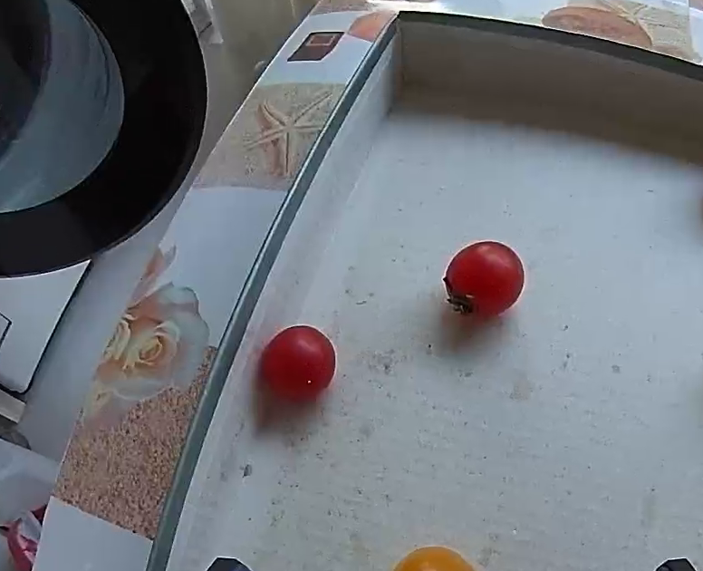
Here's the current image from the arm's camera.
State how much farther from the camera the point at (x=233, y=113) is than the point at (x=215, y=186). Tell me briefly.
Roughly 35.4 in farther from the camera.
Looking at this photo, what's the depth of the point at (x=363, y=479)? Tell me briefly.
About 5.6 in.
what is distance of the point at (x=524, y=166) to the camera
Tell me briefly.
Estimated at 7.5 in.
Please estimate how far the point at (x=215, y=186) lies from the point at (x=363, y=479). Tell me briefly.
That's roughly 5.2 in.
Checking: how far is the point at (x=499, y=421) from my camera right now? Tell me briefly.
Around 5.6 in.
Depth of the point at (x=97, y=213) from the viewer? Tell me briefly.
Roughly 24.2 in from the viewpoint.
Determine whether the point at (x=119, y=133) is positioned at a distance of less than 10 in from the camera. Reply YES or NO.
NO
